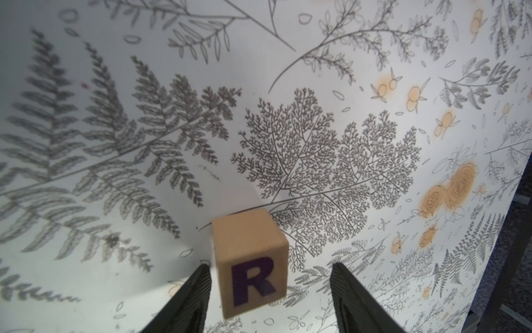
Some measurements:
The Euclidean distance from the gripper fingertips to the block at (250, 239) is 0.027 metres.
